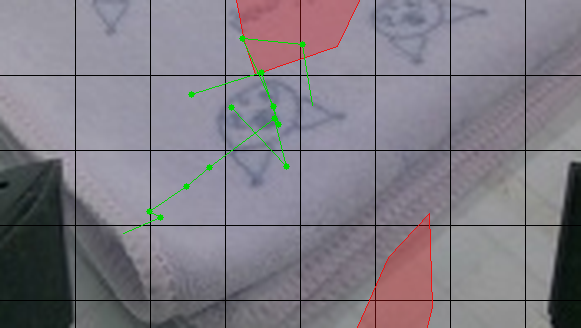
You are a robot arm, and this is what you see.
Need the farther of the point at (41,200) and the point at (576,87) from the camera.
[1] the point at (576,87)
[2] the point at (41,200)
1
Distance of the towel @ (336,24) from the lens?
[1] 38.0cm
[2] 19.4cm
2
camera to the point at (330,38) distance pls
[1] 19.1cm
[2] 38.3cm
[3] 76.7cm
1
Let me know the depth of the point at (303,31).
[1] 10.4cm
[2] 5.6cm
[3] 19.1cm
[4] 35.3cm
3
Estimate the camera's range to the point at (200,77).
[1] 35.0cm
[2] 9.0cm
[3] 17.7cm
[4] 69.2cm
3
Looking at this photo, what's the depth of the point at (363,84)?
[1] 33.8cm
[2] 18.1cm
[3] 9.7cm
2
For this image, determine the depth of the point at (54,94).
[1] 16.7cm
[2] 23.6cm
1
